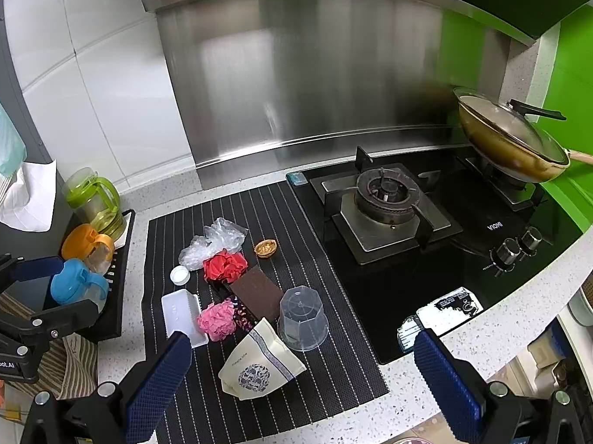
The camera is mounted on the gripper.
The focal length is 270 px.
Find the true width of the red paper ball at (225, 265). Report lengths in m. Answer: Close to 0.046 metres.
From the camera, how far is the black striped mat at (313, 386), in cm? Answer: It's 29.9 centimetres away.
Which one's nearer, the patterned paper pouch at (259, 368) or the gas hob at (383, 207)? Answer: The patterned paper pouch is nearer the lens.
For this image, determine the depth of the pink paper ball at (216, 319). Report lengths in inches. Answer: Roughly 12.2 inches from the viewpoint.
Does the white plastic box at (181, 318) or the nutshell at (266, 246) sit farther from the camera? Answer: The nutshell is farther.
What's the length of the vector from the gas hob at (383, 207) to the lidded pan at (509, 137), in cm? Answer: Just about 31.2 centimetres.
